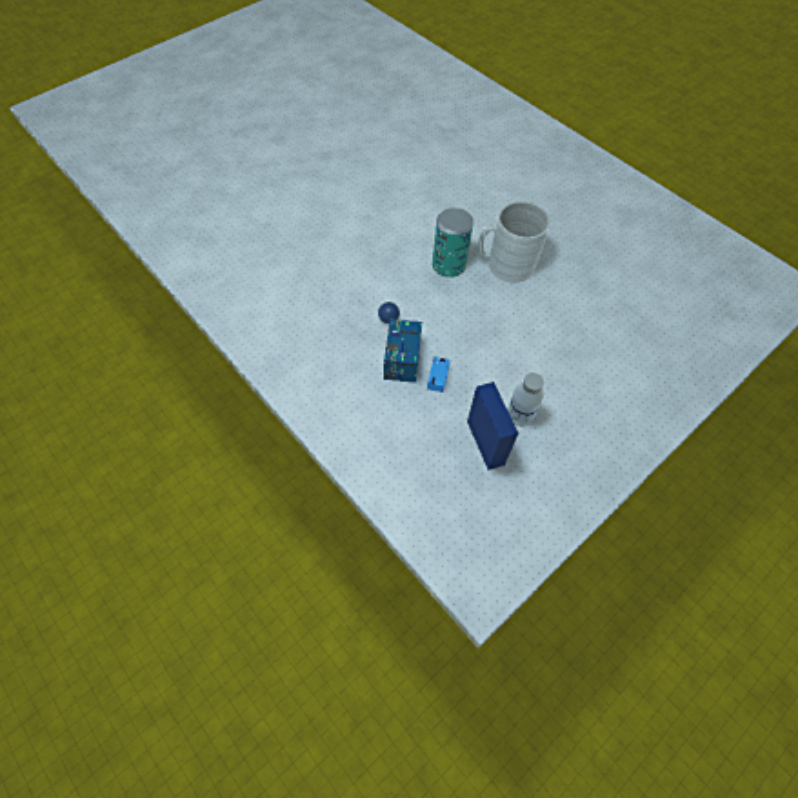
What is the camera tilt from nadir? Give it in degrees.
~29°
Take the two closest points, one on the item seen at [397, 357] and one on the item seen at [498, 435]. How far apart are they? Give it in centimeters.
~11cm
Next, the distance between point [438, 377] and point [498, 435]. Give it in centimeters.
~19cm
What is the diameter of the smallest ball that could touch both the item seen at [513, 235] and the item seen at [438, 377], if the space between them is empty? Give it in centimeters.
~22cm
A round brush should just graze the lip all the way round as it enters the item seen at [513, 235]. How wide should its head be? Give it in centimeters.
~9cm
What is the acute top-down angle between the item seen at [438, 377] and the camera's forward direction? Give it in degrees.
~10°
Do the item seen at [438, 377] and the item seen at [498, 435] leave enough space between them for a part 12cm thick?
no
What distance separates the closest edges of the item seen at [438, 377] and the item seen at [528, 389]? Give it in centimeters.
~11cm
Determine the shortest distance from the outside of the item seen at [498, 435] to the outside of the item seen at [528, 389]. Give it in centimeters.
~4cm
